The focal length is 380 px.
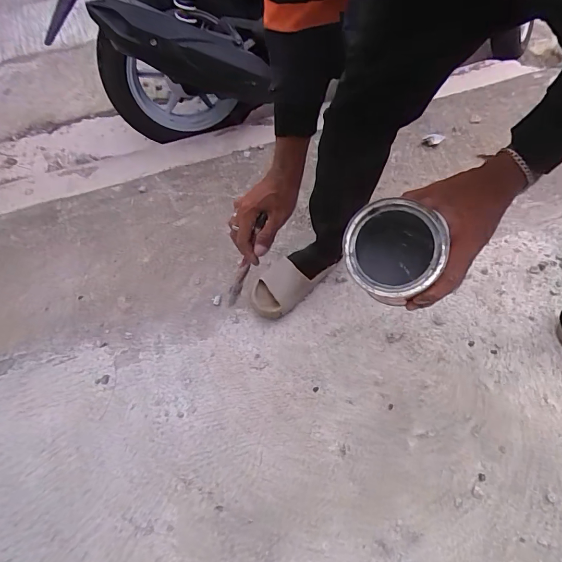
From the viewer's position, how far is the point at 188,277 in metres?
1.043

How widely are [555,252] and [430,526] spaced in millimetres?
795

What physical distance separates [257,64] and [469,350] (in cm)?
98.3

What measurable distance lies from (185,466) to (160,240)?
61.0cm

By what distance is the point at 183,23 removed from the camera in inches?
39.46

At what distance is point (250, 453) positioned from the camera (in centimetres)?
82.1

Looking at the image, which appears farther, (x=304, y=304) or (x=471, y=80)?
(x=471, y=80)

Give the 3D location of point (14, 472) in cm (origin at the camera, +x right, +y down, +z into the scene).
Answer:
(-57.8, 41.5, 82.5)

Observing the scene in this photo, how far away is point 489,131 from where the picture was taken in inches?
51.75

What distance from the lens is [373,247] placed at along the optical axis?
50.9 centimetres

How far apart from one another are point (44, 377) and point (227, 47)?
0.985 m

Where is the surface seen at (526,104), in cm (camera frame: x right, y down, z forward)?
(84.9, -61.2, 131.5)

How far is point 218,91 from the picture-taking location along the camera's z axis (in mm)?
1092

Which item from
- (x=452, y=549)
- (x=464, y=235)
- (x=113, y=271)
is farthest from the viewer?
(x=113, y=271)

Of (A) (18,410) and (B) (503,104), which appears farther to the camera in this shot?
(B) (503,104)

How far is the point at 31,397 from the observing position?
2.962 feet

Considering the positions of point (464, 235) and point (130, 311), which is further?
point (130, 311)

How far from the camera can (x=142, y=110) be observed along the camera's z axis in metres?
1.236

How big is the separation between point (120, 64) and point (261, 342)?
37.78 inches

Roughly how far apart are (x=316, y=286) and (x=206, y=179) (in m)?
0.495

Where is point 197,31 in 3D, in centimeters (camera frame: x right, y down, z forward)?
(-22.5, -67.0, 102.2)

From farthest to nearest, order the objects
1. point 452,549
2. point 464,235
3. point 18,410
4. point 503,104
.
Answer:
point 503,104 > point 18,410 > point 452,549 > point 464,235

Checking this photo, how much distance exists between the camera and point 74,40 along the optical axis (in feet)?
5.308
